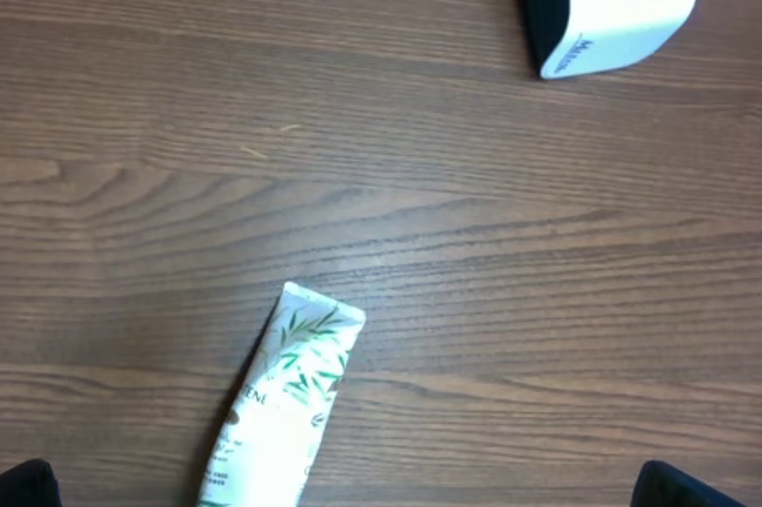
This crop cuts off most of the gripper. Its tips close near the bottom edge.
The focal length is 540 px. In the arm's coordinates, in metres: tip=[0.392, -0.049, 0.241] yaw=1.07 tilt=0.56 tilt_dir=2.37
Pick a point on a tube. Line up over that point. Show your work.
Tube: at (270, 439)
Spot straight below the gripper: (273, 391)
Offset right in the picture ≈ -0.001 m
Offset up in the picture ≈ -0.026 m
Picture right, in the arm's axes = (cos(yaw), sin(yaw)) = (cos(1.07), sin(1.07)) = (0.480, 0.877)
Picture up, in the arm's axes = (-sin(yaw), cos(yaw)) = (-0.877, 0.480)
Move = offset right × picture right + offset up × picture up = -0.001 × (0.480, 0.877) + (-0.026) × (-0.877, 0.480) = (0.022, -0.013) m
Goal = tip + move = (0.392, -0.049) + (0.022, -0.013) = (0.414, -0.062) m
Distance to move = √(0.022² + (-0.013)²) = 0.026 m
Lined up before the move (within 0.02 m)? 0.026 ≥ 0.02, so no
